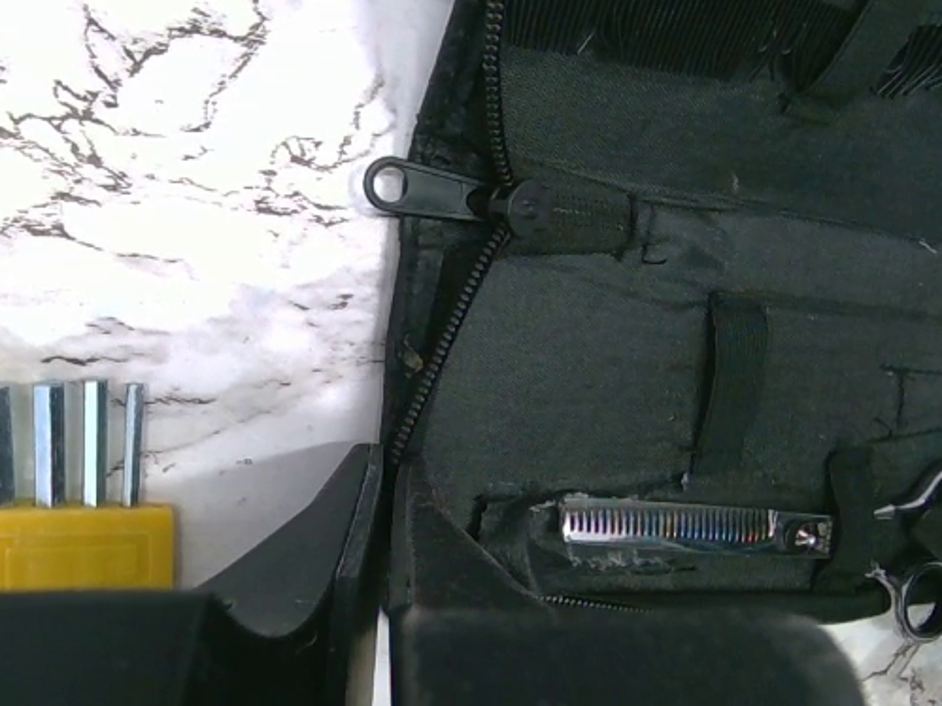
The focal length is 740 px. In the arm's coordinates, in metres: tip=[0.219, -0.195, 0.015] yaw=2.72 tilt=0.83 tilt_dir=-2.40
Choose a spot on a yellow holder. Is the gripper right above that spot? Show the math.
Yellow holder: pixel (19, 548)
Spot straight below the gripper: (381, 473)
Offset right in the image ≈ -0.066 m
Offset up in the image ≈ -0.004 m
Image right, in the arm's axes = (cos(yaw), sin(yaw)) = (cos(2.72), sin(2.72)) = (-0.912, 0.409)
Image up, in the arm's axes = (-sin(yaw), cos(yaw)) = (-0.409, -0.912)
Move = offset right · image right + offset up · image up = -0.066 · (-0.912, 0.409) + (-0.004) · (-0.409, -0.912) = (0.062, -0.023) m
Target = tip + move = (0.219, -0.195) + (0.062, -0.023) = (0.281, -0.218) m
Length of the move = √(0.062² + (-0.023)²) = 0.066 m
Lined up (within 0.02 m)? 0.066 ≥ 0.02, so no
